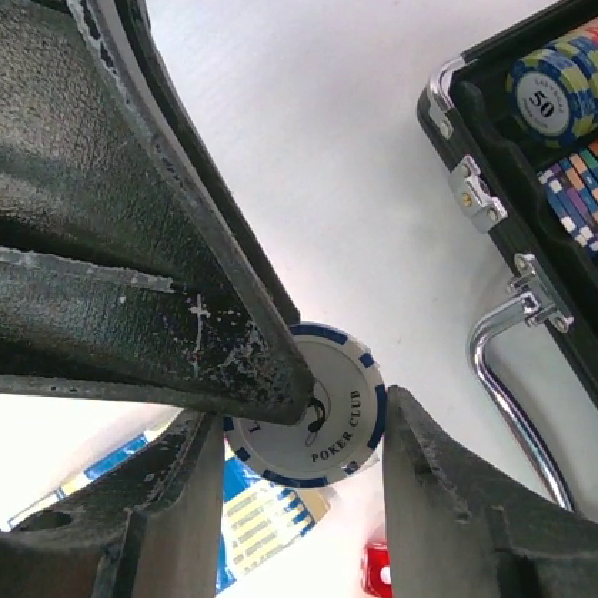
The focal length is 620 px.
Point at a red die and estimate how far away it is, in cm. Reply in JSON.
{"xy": [370, 584], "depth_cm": 23.1}
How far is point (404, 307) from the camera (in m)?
0.262
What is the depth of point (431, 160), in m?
0.271
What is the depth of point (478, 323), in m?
0.249
